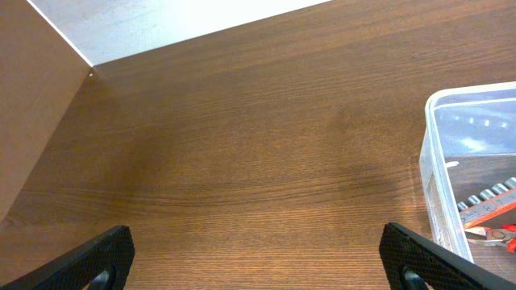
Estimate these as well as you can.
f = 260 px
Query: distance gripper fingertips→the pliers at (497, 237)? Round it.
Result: 11 in
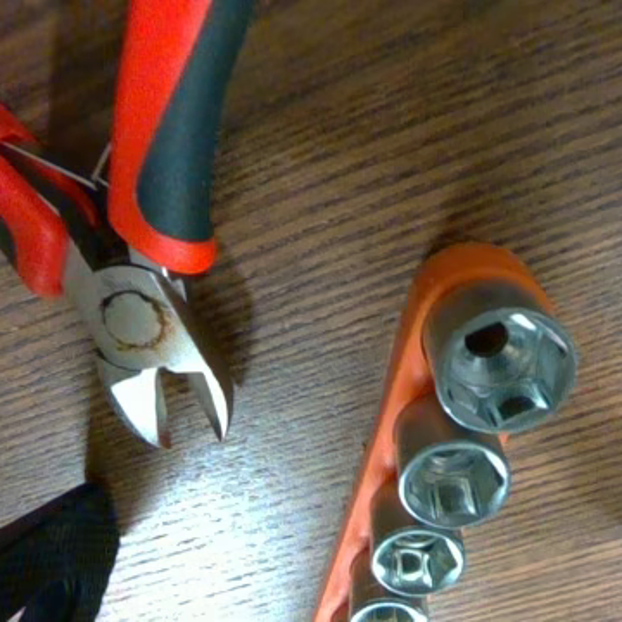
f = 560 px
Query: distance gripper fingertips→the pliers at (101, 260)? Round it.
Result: 2 in
